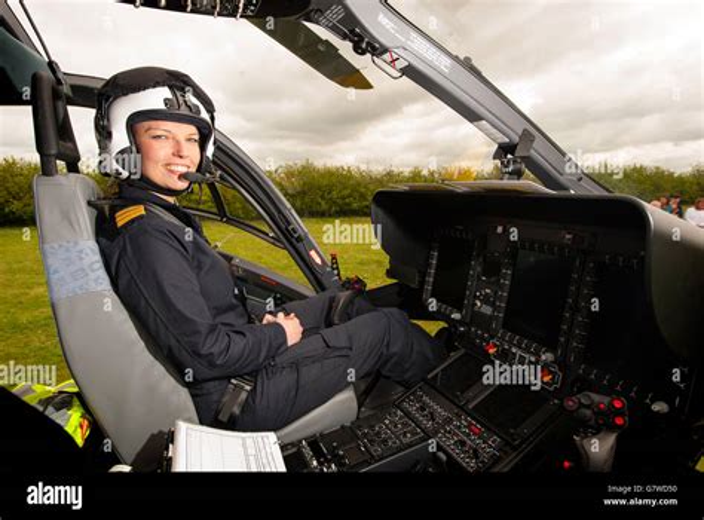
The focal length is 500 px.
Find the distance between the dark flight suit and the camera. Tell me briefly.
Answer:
In this image, the depth of the dark flight suit is roughly 113.4 cm.
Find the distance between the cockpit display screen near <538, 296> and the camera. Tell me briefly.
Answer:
In this image, the depth of the cockpit display screen near <538, 296> is roughly 127.5 cm.
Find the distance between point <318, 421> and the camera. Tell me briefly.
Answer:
In this image, the depth of point <318, 421> is roughly 123.9 cm.
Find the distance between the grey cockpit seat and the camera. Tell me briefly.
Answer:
In this image, the depth of the grey cockpit seat is roughly 101.0 cm.
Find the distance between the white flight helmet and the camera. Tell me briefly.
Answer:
In this image, the depth of the white flight helmet is roughly 114.9 cm.
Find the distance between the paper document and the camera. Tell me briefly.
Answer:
In this image, the depth of the paper document is roughly 95.4 cm.
